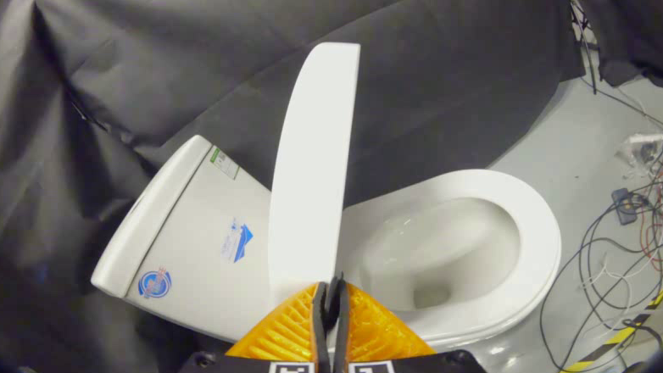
[request] Say which is nearer to the lens: the point at (167, 116) or the tank at (185, 236). Answer in a sentence.
[reply] Checking the point at (167, 116) against the tank at (185, 236), the one with less depth is the tank at (185, 236).
[request] From where the camera stands, is the white toilet lid at (312, 169) or the bowl at (439, 253) closer? Answer in a sentence.
[reply] Of the bowl at (439, 253) and the white toilet lid at (312, 169), the one nearer the lens is the white toilet lid.
[request] What's the z-distance of the point at (540, 101) from the camera? Roughly is fine. Answer in a sentence.
[reply] Measured from the camera, the point at (540, 101) is 762 mm away.
[request] Can you tell how far the point at (297, 235) is from the camera? Roughly is fine. Answer in a sentence.
[reply] The point at (297, 235) has a depth from the camera of 134 mm.
[request] How far away does the point at (466, 32) sit from the point where this was shot? Roughly is fine. Answer in a sentence.
[reply] The estimated depth of the point at (466, 32) from the camera is 563 mm.
[request] How far apart, point to point, are the white toilet lid at (312, 169) and the bowl at (439, 253)? Roughly is fine. Answer in a sentence.
[reply] As the crow flies, the white toilet lid at (312, 169) to the bowl at (439, 253) is 481 mm.
[request] please estimate depth for the point at (264, 370)
Roughly is fine. Answer in a sentence.
[reply] From where the picture was taken, the point at (264, 370) is about 65 mm away.
[request] What's the distance to the point at (261, 136) from the camera position? Roughly is fine. Answer in a sentence.
[reply] The distance between the lens and the point at (261, 136) is 680 mm.
